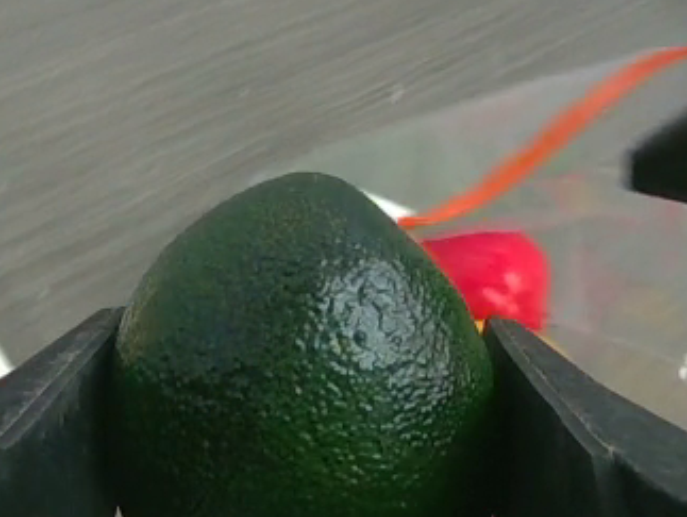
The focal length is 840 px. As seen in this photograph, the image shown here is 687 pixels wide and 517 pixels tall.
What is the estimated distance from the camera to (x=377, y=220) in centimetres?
12.4

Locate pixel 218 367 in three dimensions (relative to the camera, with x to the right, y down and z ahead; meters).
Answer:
(-0.016, 0.014, 0.109)

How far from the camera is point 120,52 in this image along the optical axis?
48.6 cm

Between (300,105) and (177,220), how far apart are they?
117 mm

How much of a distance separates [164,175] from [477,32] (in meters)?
0.27

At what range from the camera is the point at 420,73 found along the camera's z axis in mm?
559

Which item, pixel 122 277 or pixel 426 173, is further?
pixel 426 173

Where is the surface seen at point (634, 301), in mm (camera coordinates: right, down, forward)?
(181, 26, 526)

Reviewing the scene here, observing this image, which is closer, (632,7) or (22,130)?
(22,130)

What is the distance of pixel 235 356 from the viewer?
0.11 m

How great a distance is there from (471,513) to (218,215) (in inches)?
2.21

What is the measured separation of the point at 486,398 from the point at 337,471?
0.03 metres

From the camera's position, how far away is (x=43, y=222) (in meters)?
0.42

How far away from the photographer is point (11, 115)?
1.453 ft

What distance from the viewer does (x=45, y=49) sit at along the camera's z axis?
1.542 feet

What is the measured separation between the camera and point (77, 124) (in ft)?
1.49

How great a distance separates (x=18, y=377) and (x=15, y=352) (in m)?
0.30

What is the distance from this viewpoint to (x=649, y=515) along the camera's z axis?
0.241 feet

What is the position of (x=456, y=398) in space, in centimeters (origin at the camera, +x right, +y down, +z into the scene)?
(1.5, 1.9, 11.6)

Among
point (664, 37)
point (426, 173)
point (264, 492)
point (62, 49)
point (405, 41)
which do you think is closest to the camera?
point (264, 492)

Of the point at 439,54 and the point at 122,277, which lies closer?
the point at 122,277

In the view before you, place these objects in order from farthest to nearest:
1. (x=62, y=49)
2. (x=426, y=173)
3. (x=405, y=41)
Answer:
(x=405, y=41) > (x=426, y=173) > (x=62, y=49)

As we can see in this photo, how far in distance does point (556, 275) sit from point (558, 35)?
220mm
